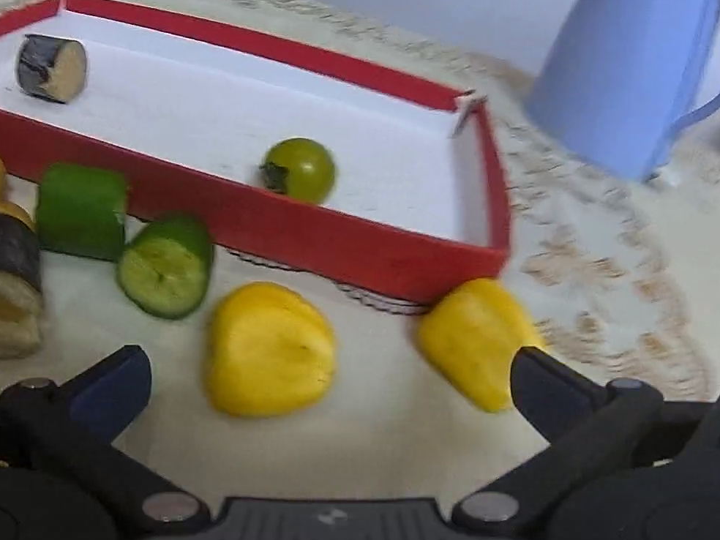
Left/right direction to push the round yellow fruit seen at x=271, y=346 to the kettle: right.
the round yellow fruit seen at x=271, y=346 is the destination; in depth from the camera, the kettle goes closer
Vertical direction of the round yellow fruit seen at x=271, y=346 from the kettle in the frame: down
